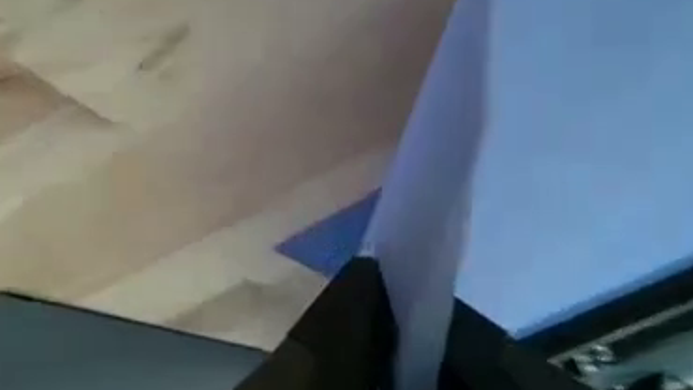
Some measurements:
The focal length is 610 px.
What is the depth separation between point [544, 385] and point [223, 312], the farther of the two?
Roughly 16.2 cm.

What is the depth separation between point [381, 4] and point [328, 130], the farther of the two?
Roughly 2.9 cm.

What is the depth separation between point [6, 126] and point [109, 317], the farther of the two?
Roughly 8.3 cm.

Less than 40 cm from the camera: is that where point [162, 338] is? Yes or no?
Yes.

